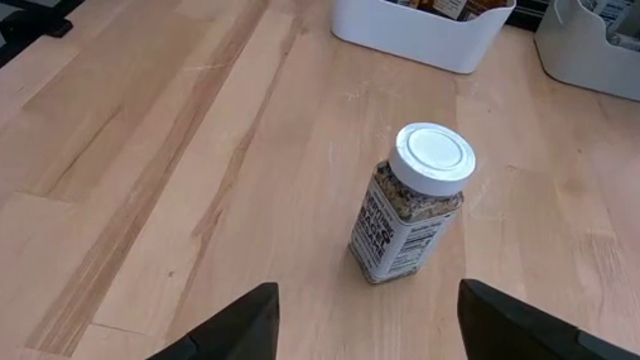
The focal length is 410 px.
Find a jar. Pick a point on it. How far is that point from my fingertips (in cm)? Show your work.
Where the fingertips would meet: at (366, 298), depth ≈ 10.9 cm
Jar: at (414, 196), depth ≈ 21.9 cm
Ahead = object depth - fingertip depth = 21.9 - 10.9 = 11.0 cm
Right of the fingertips ≈ 3.7 cm
Down from the fingertips ≈ -3.6 cm
Total distance = √(ahead² + right² + down²) = √(11.0² + 3.7² + (-3.6)²) = 12.2 cm
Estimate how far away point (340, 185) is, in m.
0.338
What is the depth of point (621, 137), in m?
0.452
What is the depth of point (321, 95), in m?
0.407
